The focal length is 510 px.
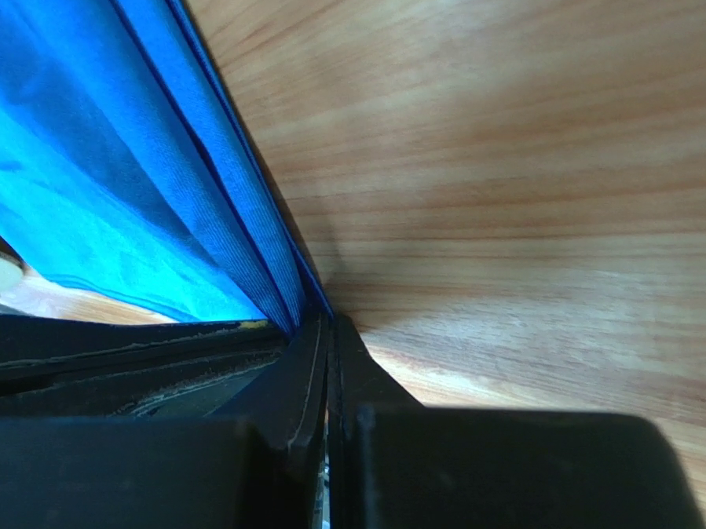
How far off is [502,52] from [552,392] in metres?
0.082

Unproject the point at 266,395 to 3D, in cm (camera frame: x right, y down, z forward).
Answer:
(-1.5, 2.2, 8.5)

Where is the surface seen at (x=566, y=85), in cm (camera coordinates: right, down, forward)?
(2.9, -2.4, 6.9)

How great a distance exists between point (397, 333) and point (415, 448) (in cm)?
10.6

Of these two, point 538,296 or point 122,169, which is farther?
point 122,169

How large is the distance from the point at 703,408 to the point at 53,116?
17.0 cm

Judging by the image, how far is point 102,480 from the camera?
0.031 meters

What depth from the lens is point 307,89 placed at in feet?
0.305

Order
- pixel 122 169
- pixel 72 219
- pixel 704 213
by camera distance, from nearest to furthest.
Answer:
1. pixel 704 213
2. pixel 122 169
3. pixel 72 219

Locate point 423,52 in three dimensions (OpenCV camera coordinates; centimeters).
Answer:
(1.0, -3.2, 7.6)

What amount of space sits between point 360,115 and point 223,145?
3.6 cm

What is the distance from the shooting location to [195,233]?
0.432 ft

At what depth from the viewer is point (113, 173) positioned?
141 millimetres

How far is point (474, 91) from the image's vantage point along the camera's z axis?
0.077 meters

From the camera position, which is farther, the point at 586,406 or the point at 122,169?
the point at 122,169

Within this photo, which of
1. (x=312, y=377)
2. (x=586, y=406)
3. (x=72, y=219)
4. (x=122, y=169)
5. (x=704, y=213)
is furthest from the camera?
(x=72, y=219)

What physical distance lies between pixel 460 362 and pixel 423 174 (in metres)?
0.059

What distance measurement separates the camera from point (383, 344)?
147 mm

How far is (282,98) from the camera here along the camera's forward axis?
0.098 metres

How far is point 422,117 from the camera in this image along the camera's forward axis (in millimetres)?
85

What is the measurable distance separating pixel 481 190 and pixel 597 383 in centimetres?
5.3

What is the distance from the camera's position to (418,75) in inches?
3.12

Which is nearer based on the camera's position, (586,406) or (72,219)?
(586,406)
